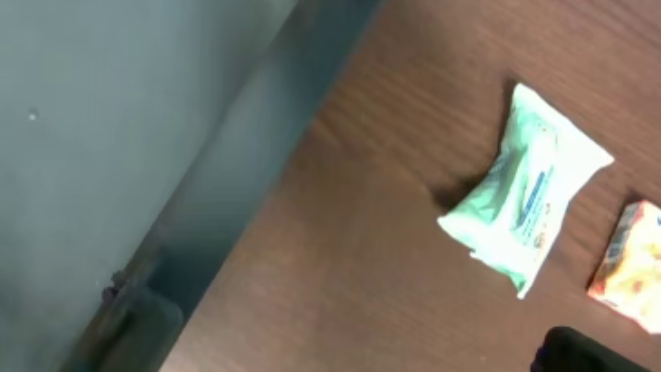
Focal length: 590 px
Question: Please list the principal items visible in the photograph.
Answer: Two packets, a brown wood-grain surface, a grey panel and dark gripper parts.

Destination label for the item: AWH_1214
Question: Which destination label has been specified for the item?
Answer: AWH_1214

Question: In terms of distance from the camera, does the point at column 28, row 95 exceed the point at column 656, row 111?
Answer: No.

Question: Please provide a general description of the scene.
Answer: A brown wood-grain surface is seen from above, with a pale green and white packet and a partly visible red and orange item resting on the right side. A smooth grey surface occupies the upper left, and dark objects intrude at the lower edge of the image.

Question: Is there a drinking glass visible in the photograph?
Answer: No, there is not.

Question: What is the distance between the camera and the point at column 627, row 327?
Answer: ~44.5 centimetres.

